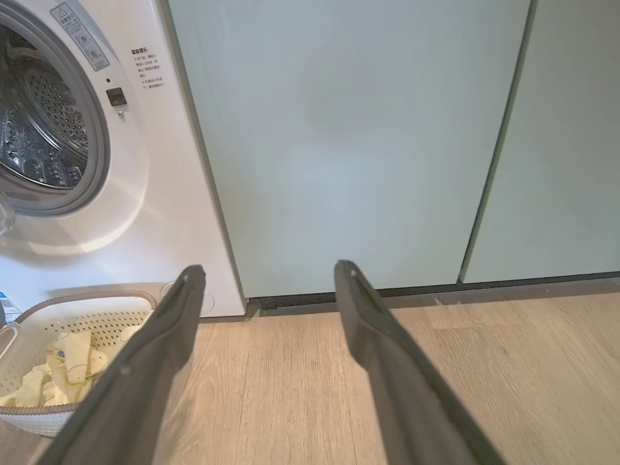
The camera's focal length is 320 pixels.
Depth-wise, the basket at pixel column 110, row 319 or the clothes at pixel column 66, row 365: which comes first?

The nearer one is the clothes.

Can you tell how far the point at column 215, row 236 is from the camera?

It's 53.8 cm away.

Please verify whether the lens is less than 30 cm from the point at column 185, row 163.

no

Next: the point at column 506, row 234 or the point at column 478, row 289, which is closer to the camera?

The point at column 506, row 234 is closest.

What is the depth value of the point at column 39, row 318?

The depth is 55.4 cm.

